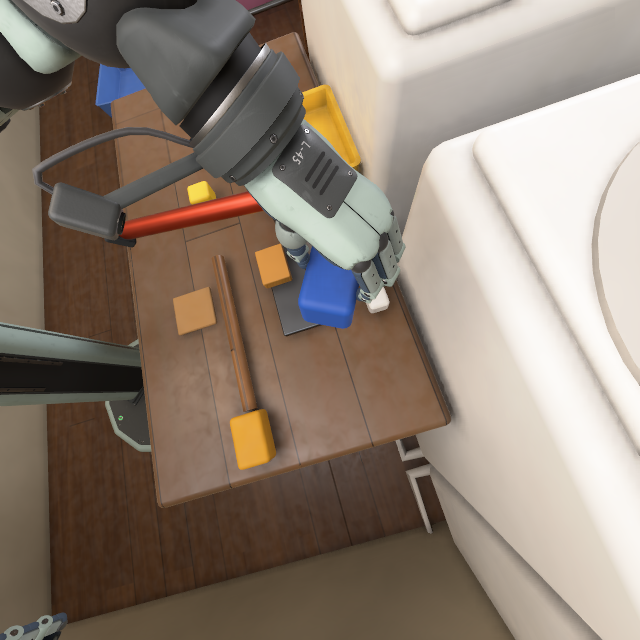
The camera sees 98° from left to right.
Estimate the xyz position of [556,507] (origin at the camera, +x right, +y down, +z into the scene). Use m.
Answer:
(0.247, 0.196, 0.292)

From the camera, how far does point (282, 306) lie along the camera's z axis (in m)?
0.58

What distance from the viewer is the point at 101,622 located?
3.814 feet

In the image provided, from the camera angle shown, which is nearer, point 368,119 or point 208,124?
point 208,124

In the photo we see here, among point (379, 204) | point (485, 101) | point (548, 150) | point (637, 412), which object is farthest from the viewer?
point (485, 101)

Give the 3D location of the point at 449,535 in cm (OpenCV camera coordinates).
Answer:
(48.0, 79.9, 103.5)

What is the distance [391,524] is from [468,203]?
1.31 metres

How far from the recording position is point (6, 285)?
148.8 centimetres

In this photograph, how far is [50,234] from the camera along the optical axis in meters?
1.77

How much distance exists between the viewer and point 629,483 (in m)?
0.23

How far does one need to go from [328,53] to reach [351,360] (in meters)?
0.65

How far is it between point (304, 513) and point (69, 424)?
4.241ft

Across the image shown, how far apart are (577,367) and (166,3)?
357 mm

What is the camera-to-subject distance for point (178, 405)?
57.6 cm

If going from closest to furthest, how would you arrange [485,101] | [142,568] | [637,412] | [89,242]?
[637,412], [485,101], [142,568], [89,242]

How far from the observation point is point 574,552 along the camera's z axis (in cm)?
28.6

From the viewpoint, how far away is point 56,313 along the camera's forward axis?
1.62m

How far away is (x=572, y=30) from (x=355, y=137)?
1.132 feet

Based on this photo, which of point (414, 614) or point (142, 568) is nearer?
point (414, 614)

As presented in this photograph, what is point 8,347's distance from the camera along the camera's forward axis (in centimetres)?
68.0

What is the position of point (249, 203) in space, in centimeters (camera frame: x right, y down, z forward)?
(-7.8, -12.9, 31.0)

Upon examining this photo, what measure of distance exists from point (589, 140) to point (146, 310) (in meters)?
0.77

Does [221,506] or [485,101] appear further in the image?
[221,506]
